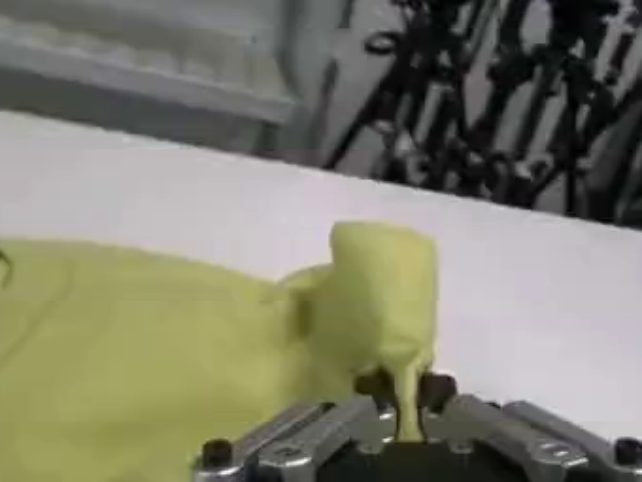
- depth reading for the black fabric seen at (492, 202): not in frame
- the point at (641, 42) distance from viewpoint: 141.7 cm
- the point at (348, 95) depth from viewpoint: 148.9 cm
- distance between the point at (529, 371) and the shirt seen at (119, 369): 22.5 cm
